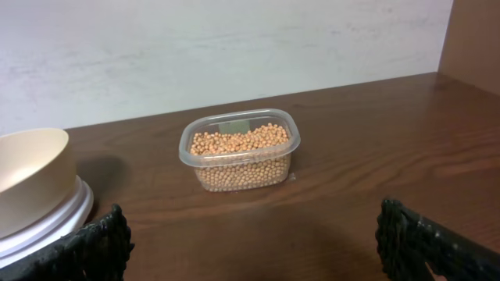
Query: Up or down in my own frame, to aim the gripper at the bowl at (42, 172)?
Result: down
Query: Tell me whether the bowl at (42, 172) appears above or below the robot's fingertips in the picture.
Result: above
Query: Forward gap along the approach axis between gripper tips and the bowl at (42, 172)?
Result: 6.1 inches
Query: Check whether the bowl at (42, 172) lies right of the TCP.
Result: no
